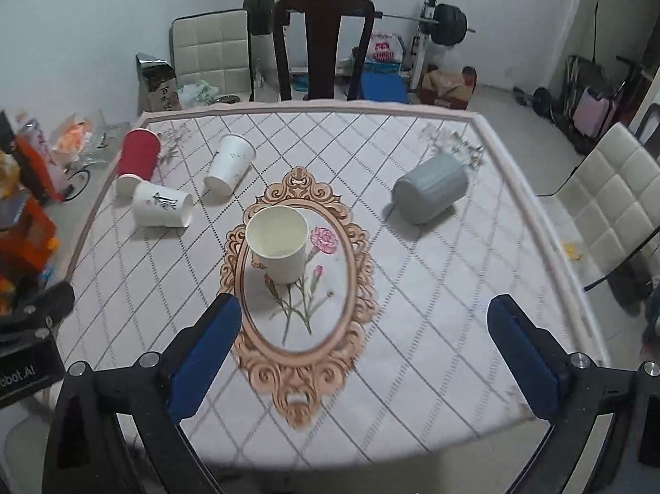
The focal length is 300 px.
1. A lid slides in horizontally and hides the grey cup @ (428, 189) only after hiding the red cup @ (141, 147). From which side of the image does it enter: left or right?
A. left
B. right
A.
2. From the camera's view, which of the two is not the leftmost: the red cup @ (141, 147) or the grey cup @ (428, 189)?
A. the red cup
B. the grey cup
B.
